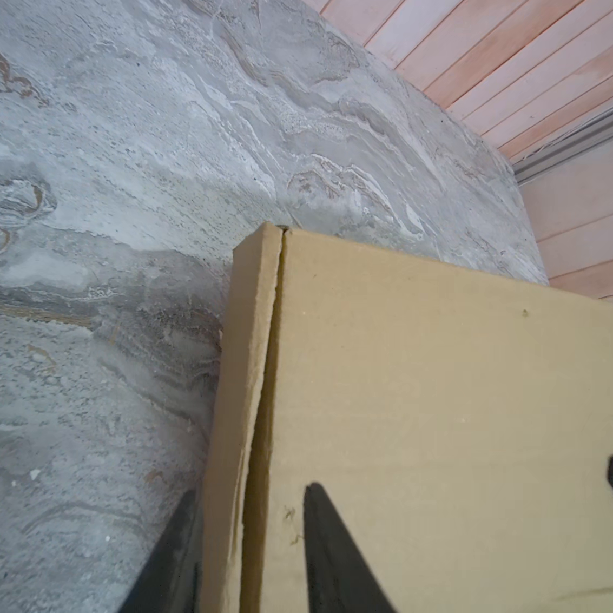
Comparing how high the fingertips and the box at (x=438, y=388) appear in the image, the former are lower.
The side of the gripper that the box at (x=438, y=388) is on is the right.
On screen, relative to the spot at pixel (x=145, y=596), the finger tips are higher.
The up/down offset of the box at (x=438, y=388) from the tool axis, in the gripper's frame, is 25 millimetres down.
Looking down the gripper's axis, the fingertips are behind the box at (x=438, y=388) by 74 millimetres.
